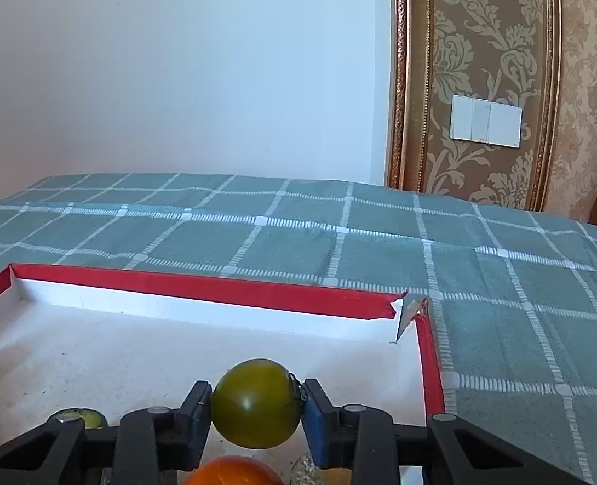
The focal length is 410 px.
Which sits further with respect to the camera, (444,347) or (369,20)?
(369,20)

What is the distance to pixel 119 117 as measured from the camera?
77.0 cm

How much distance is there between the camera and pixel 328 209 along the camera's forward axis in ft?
1.615

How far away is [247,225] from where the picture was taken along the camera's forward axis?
44.5 cm

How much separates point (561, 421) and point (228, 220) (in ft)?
1.238

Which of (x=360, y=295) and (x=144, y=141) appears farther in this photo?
(x=144, y=141)

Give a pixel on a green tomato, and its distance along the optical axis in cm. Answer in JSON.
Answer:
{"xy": [257, 403], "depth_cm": 11.8}

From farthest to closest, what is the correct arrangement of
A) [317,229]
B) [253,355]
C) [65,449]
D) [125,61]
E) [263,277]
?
1. [125,61]
2. [317,229]
3. [263,277]
4. [253,355]
5. [65,449]

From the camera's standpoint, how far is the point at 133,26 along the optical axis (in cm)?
69.9

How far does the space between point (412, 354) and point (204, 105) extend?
695 millimetres

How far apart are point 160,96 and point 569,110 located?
942 millimetres

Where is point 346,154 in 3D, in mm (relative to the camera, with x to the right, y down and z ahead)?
(104, -186, 852)

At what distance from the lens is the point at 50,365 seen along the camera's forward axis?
0.223 meters

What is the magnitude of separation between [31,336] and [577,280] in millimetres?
509

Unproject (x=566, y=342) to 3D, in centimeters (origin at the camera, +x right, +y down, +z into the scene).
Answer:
(21.7, 7.1, 27.1)

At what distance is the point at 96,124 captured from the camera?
30.29 inches

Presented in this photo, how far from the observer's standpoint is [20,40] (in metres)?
0.664

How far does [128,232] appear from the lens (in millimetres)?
424
